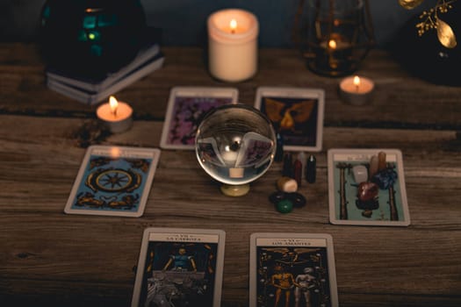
Before I do anything, I need to know how wide the tarot card @ (113, 181) is. Roughly is fine.
76 millimetres
For a two-finger grasp, how wide is the glass sphere @ (235, 144)? Roughly is fine.
72 millimetres
